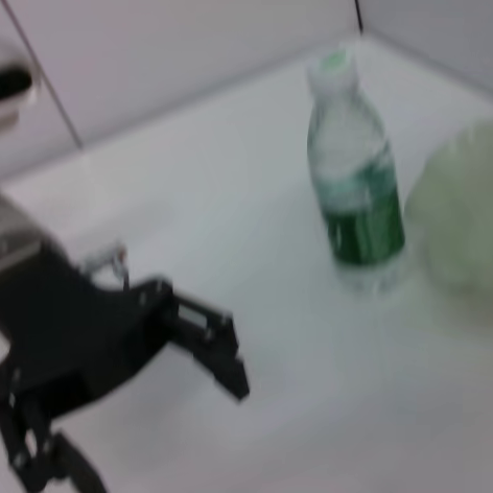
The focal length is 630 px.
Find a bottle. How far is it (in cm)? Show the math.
Position in the image: (354, 190)
Endpoints: (320, 57), (379, 263)
Size in the image = √((379 − 320)² + (263 − 57)²) = 214 px
Physical size ≈ 15.4 cm
Distance from the camera = focal length × physical size ÷ size in the image = 630 × 15.4 ÷ 214 = 45.3 cm
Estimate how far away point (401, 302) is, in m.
0.481
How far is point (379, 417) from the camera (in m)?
0.407
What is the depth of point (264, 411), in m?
0.430
